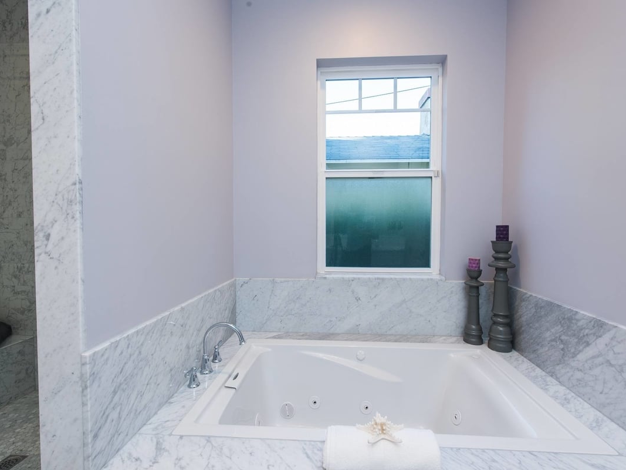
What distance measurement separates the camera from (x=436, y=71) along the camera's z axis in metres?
2.05

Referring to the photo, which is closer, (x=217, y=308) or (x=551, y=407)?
(x=551, y=407)

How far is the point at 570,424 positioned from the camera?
3.53 feet

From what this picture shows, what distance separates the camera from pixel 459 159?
193cm

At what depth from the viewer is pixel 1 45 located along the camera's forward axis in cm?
213

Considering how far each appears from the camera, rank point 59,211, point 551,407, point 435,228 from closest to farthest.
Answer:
point 59,211 → point 551,407 → point 435,228

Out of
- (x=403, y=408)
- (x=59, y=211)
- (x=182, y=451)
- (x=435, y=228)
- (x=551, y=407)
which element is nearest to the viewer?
(x=59, y=211)

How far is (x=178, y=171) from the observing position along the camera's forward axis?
137cm

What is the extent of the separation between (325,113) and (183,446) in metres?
1.95

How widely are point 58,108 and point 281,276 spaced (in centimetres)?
145

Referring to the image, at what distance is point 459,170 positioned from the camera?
1.93m

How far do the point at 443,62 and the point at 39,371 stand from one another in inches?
95.8

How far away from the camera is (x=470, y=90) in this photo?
6.25ft

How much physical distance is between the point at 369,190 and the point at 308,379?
124 cm

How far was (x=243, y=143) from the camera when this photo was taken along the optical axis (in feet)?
6.77

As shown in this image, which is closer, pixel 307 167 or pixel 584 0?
pixel 584 0

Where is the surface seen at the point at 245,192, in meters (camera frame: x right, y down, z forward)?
(-0.44, -0.27, 2.08)

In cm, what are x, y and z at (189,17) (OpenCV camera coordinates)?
(-56, -100, 147)

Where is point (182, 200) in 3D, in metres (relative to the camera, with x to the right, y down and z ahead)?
(-0.57, -0.15, 1.41)

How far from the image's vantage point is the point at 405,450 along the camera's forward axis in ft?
3.02

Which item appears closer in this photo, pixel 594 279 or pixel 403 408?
pixel 594 279

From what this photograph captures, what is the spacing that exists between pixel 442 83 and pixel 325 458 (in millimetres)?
2132

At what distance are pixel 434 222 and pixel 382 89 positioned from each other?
0.95 meters
